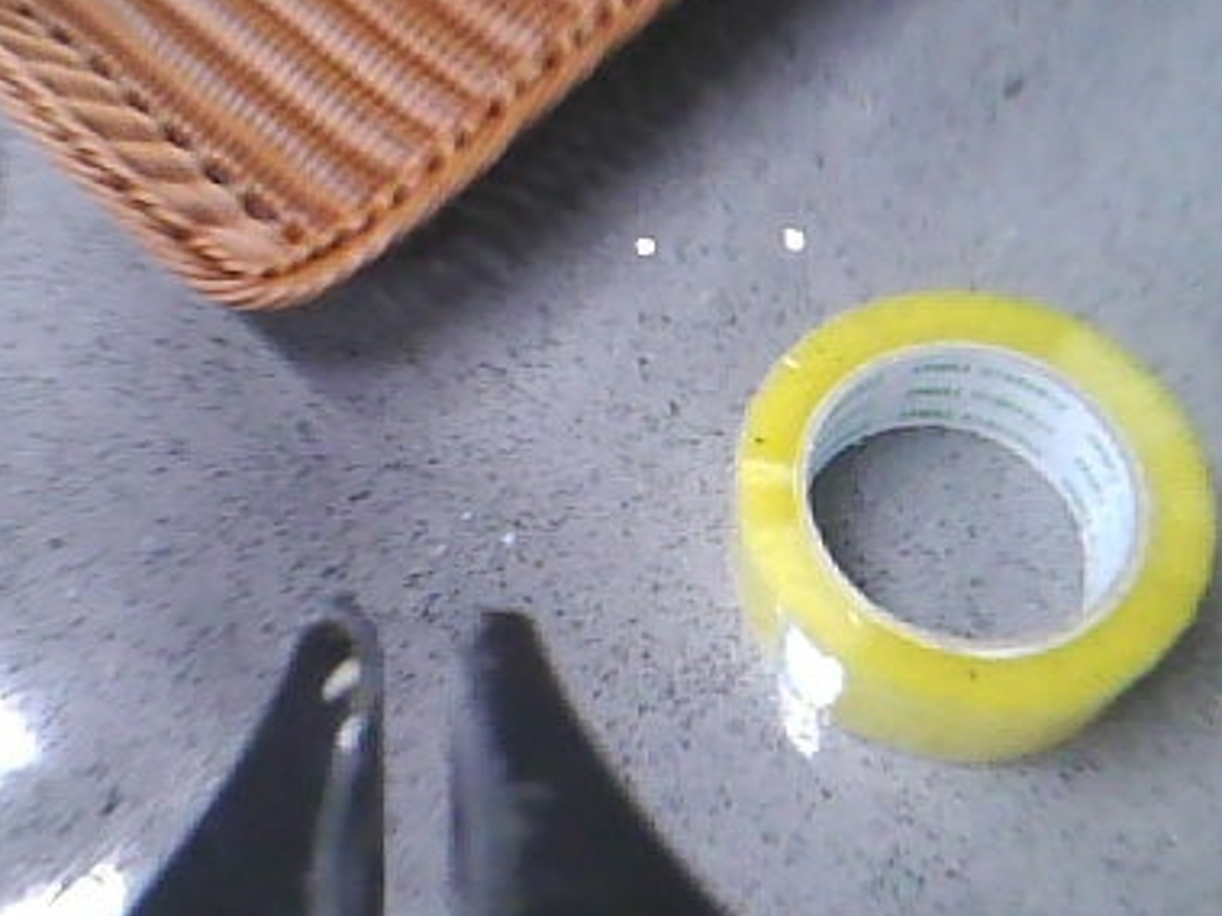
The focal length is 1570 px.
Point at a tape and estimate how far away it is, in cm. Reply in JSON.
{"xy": [1017, 372], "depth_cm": 39.8}
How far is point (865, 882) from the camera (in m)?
0.386
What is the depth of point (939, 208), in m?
0.467
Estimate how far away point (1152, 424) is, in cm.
37.8
